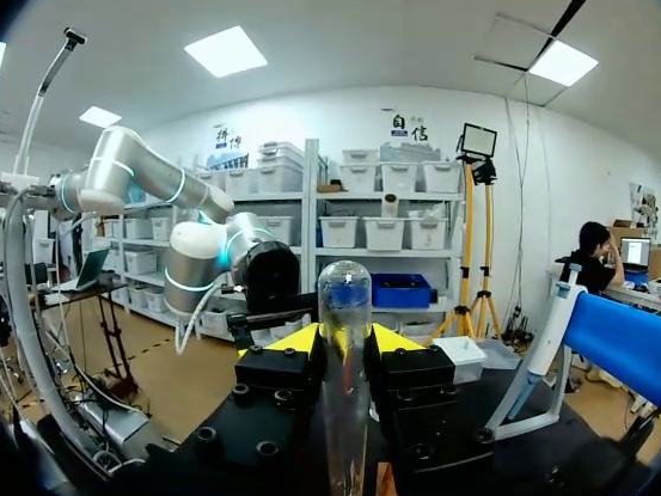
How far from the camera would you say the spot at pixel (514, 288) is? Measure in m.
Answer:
2.02 meters
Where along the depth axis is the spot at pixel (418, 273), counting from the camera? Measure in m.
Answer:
2.27 meters
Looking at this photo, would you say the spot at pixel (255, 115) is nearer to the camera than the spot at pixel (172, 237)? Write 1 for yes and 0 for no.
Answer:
0
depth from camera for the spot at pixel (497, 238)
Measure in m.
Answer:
2.05 meters
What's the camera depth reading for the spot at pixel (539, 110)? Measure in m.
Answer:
1.83 meters
